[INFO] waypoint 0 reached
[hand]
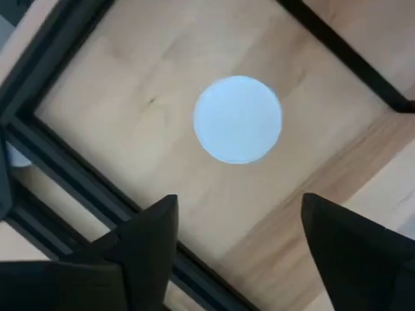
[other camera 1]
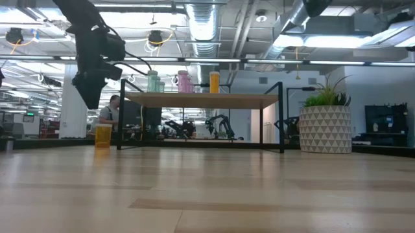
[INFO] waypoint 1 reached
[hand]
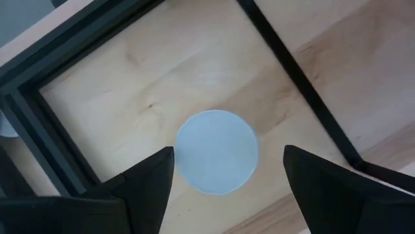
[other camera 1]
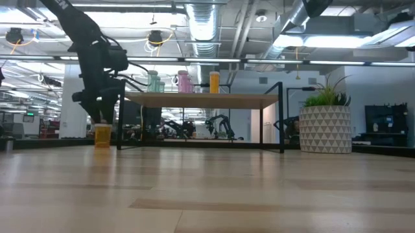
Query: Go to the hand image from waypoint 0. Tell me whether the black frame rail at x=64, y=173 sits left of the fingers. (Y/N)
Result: Y.
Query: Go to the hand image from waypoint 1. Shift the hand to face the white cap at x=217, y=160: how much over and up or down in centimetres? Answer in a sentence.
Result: Move 0.6 cm left and 0.2 cm down.
